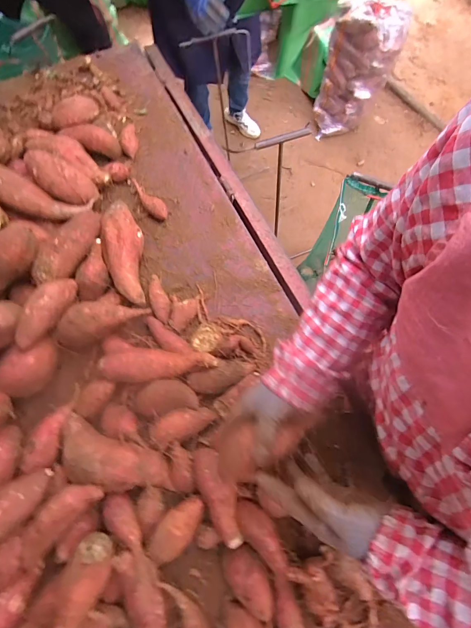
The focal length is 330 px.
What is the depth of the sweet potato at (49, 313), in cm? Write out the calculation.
Opposite edges: (71, 278), (17, 347)
Actual size: about 15.6 cm
Size in pixels = sqrt((71 - 17)^2 + (347 - 278)^2) = 88 px
Depth = focal length * actual size / size in pixels = 330 * 15.6 / 88 = 58.5 cm
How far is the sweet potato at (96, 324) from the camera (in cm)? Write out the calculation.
Opposite edges: (67, 348), (140, 307)
Actual size: about 15.8 cm
Size in pixels = sqrt((140 - 67)^2 + (348 - 307)^2) = 84 px
Depth = focal length * actual size / size in pixels = 330 * 15.8 / 84 = 62.1 cm
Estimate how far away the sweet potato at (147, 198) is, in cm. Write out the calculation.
Opposite edges: (131, 183), (168, 212)
Actual size: about 11.2 cm
Size in pixels = sqrt((168 - 131)^2 + (212 - 183)^2) = 47 px
Depth = focal length * actual size / size in pixels = 330 * 11.2 / 47 = 78.6 cm
